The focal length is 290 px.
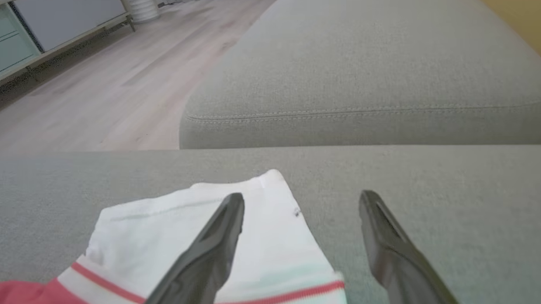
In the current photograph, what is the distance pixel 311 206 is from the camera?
19.1 cm

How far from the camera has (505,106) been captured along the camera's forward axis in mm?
315

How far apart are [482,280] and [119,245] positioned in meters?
0.20

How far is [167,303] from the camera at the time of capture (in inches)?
2.57

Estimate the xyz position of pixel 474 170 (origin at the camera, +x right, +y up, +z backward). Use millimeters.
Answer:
(148, -13, -194)

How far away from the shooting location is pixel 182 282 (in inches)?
2.80

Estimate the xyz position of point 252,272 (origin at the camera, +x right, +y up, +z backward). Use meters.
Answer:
(-0.010, -0.066, -0.154)

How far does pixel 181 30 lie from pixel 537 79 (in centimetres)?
250.8

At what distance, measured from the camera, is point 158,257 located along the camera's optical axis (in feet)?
0.55

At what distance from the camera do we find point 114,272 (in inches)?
6.34

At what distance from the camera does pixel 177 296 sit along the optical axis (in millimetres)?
67

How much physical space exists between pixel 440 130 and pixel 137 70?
1.86 metres

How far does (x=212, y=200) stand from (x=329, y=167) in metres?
0.09

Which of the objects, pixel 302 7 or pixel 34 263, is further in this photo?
pixel 302 7

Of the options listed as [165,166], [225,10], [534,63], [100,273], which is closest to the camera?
[100,273]

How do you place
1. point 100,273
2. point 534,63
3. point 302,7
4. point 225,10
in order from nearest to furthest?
point 100,273
point 534,63
point 302,7
point 225,10

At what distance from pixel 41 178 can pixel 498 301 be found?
39.4cm

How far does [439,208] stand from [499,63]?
0.30 meters

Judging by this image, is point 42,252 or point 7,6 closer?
point 42,252

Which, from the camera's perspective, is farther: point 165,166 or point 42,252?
point 165,166

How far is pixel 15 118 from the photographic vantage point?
162.1 centimetres

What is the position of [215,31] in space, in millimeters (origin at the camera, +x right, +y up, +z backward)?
(-385, 859, -2194)

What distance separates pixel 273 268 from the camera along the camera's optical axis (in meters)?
0.15
